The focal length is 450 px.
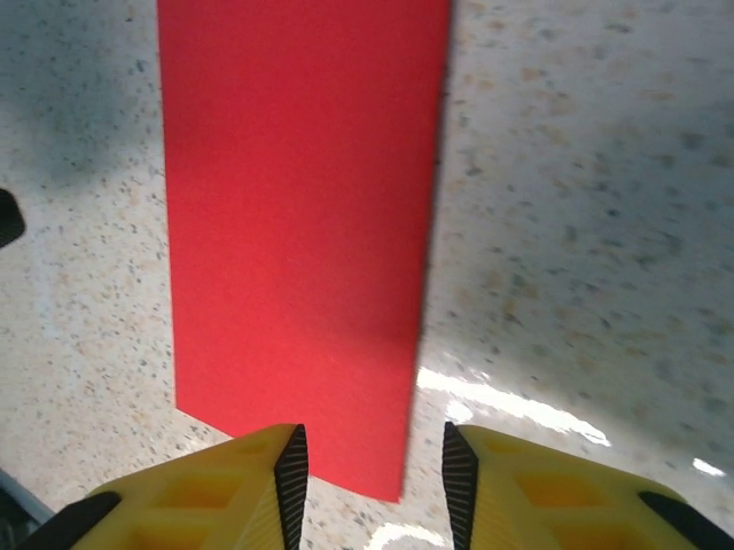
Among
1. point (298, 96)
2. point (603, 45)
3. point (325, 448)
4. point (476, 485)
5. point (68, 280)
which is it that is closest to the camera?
point (476, 485)

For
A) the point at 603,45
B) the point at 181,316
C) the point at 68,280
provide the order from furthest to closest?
the point at 68,280, the point at 181,316, the point at 603,45

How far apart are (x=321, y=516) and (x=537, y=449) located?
10.7cm

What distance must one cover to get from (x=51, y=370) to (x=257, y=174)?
19.5 cm

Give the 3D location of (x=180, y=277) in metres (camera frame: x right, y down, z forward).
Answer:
(-0.072, -0.001, 0.170)

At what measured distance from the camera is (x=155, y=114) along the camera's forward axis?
16.0 centimetres

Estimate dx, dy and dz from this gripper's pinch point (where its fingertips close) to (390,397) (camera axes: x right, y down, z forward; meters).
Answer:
(0.005, 0.000, 0.038)

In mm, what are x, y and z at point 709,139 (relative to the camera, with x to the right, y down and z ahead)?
(63, -26, 82)

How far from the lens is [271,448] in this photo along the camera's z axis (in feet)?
0.253

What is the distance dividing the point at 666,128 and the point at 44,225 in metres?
0.254

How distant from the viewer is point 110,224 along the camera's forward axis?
0.616 feet

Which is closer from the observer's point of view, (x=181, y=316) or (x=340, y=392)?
(x=340, y=392)

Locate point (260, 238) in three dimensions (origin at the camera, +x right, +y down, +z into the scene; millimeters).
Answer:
(-35, -13, 145)

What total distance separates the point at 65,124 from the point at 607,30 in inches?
8.10

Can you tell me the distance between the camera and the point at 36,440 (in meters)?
0.276

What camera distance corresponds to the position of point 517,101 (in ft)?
0.321

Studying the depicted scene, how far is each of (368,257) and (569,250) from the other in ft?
0.169

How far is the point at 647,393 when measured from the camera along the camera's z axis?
9.6cm

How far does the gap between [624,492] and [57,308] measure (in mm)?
256

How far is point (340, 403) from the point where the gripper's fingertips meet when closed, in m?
0.049

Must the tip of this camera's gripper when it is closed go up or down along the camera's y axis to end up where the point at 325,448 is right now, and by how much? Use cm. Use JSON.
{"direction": "down", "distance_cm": 2.1}

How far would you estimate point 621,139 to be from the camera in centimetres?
8.9

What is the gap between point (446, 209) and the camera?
0.364ft

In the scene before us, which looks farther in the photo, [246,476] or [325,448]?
[325,448]

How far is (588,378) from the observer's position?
10.2 cm

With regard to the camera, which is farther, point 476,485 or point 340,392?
point 340,392

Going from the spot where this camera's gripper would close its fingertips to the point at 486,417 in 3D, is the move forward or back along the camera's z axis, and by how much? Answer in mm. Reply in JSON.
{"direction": "forward", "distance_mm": 24}
